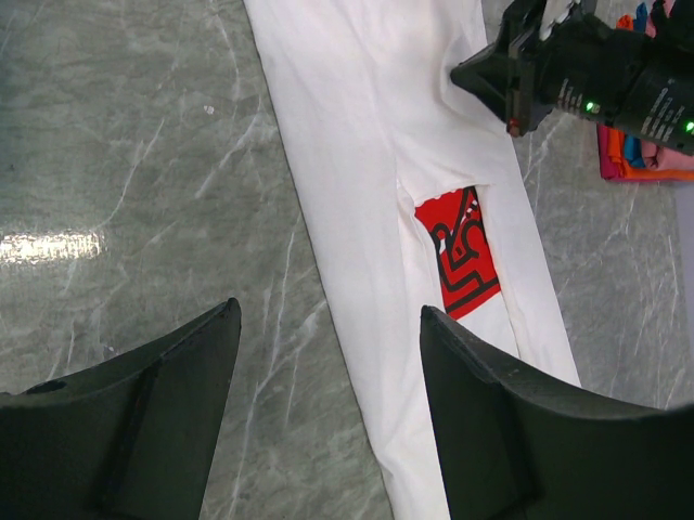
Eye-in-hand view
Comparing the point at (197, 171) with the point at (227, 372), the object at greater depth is the point at (197, 171).
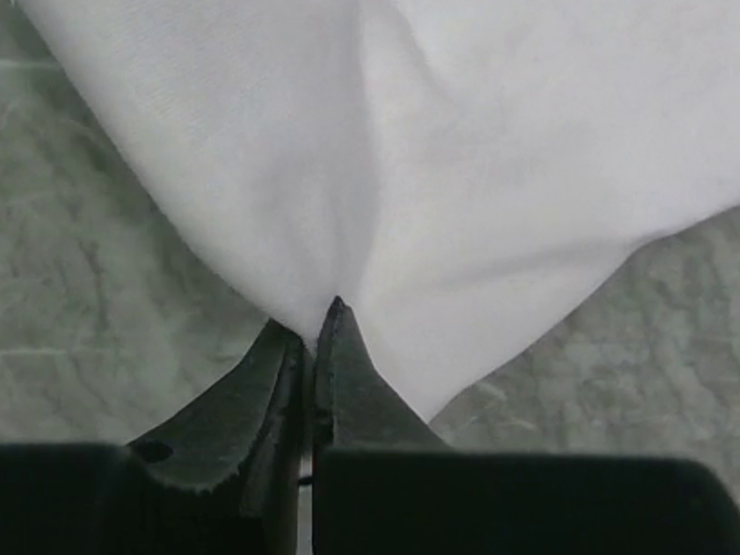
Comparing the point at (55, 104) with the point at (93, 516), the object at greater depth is the point at (55, 104).
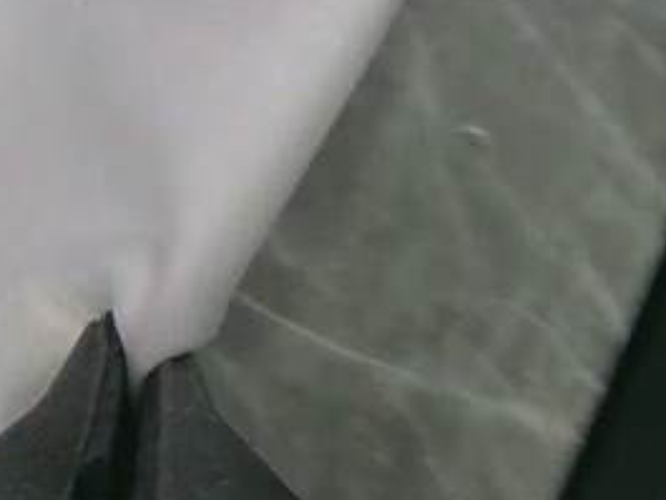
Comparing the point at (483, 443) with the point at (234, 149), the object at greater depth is the point at (483, 443).
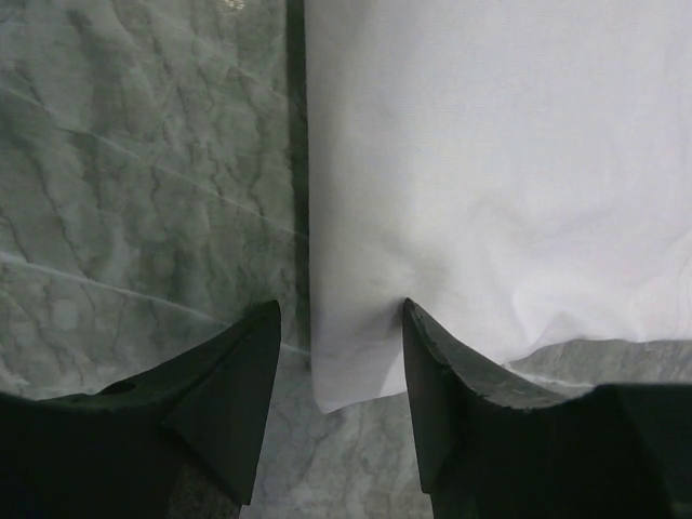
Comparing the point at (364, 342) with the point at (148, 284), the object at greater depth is the point at (364, 342).
